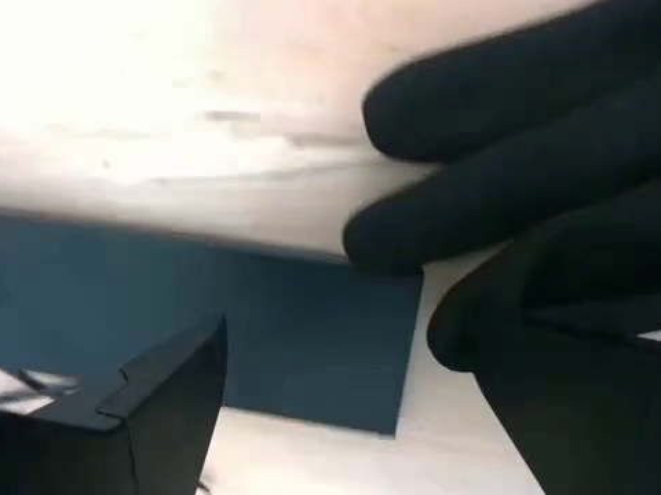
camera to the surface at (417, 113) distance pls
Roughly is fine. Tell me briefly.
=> The range from the camera to the surface at (417, 113) is 11 cm.
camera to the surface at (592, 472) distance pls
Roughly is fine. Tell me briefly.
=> The range from the camera to the surface at (592, 472) is 7 cm.
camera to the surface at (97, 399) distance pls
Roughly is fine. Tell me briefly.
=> The range from the camera to the surface at (97, 399) is 6 cm.
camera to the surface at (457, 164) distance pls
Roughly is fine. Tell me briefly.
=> The range from the camera to the surface at (457, 164) is 11 cm.
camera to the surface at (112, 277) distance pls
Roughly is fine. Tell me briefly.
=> The range from the camera to the surface at (112, 277) is 14 cm.
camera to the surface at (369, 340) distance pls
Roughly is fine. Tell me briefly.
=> The range from the camera to the surface at (369, 340) is 13 cm.
